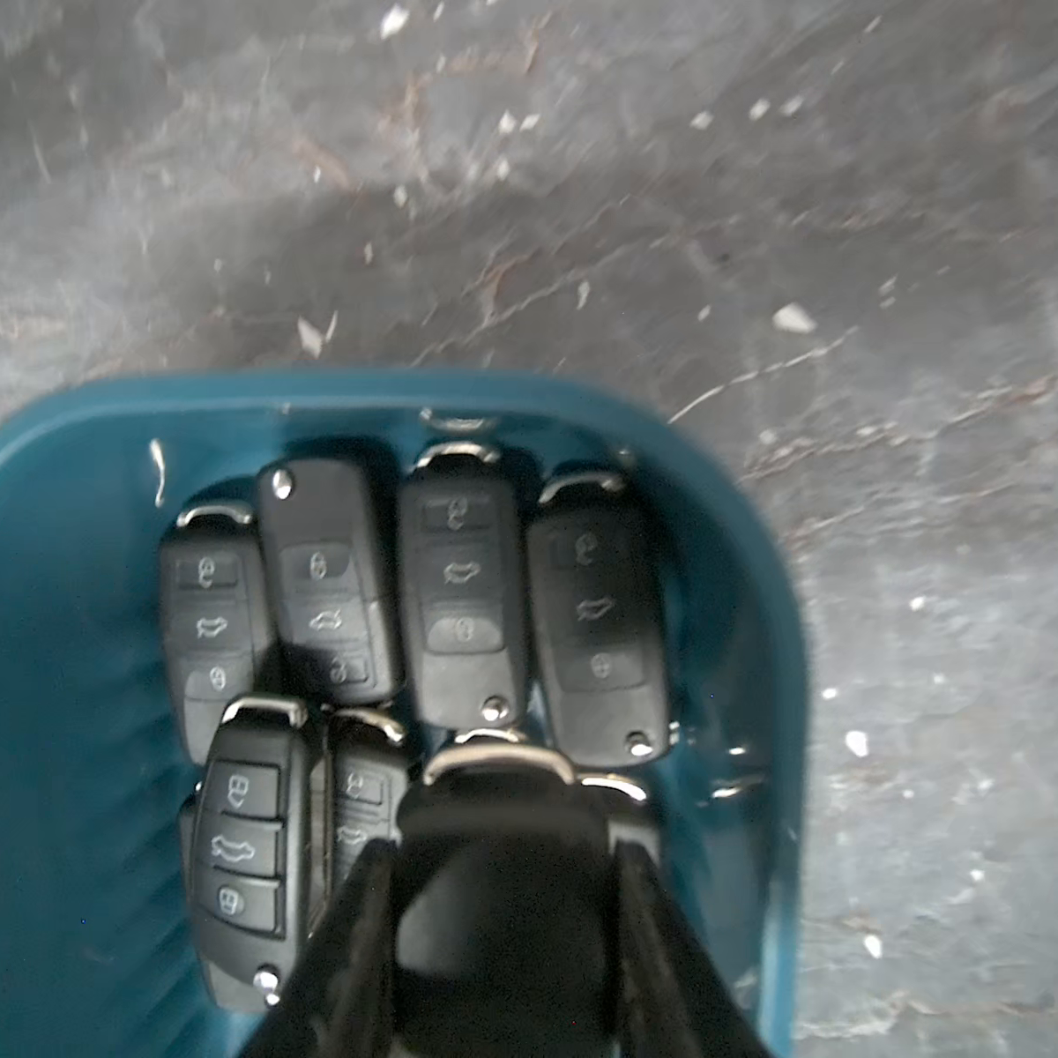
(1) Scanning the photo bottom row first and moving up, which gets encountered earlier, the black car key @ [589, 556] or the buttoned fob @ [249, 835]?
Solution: the buttoned fob
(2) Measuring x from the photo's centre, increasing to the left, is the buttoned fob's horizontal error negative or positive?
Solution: positive
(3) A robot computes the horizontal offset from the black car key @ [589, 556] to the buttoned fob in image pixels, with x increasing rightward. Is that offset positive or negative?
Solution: negative
